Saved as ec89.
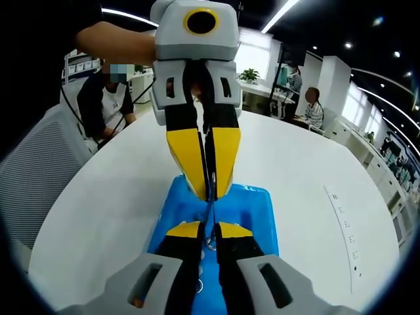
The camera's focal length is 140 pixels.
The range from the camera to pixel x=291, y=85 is 140 centimeters.
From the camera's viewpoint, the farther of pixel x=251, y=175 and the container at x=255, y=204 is pixel x=251, y=175.
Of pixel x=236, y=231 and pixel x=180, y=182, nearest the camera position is pixel x=236, y=231.
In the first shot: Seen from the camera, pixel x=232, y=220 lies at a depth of 18 centimeters.
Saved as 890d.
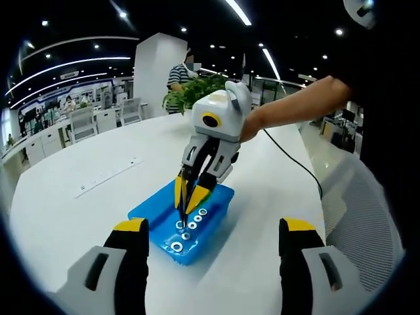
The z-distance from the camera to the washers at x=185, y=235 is 21 centimeters.
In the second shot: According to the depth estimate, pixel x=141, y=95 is 280 centimeters from the camera.
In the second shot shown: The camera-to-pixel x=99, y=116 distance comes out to 170 centimeters.
